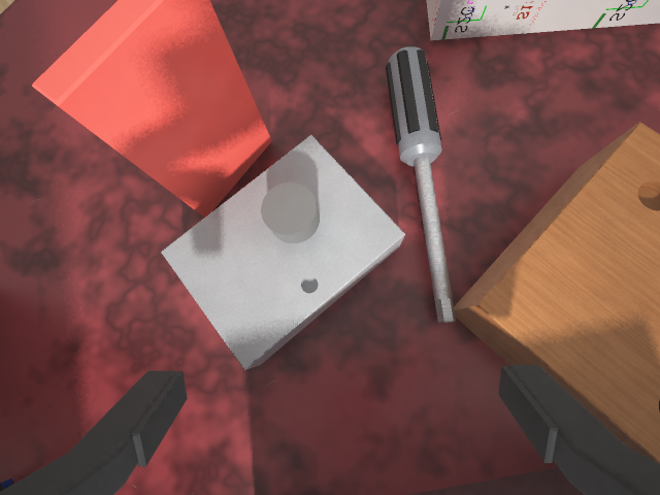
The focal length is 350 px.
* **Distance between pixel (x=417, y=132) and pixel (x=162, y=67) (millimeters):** 108
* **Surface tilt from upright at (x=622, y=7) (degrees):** 0
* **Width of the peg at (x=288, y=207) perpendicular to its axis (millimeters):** 23
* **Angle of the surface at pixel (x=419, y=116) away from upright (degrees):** 81
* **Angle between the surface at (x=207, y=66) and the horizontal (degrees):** 90
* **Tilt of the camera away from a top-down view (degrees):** 15
